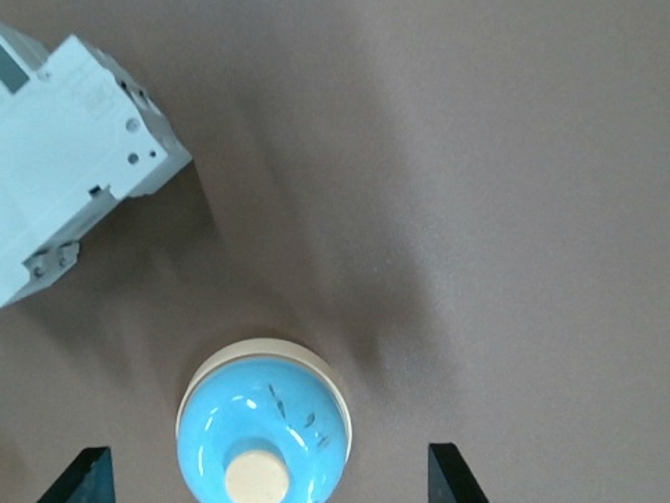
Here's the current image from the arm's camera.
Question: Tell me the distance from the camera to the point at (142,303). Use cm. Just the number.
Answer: 19.2

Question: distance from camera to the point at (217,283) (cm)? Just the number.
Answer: 19.3

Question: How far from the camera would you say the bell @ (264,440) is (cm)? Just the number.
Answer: 16.4

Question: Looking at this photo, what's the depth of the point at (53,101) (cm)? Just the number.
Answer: 14.8

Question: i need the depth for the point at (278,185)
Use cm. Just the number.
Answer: 18.9

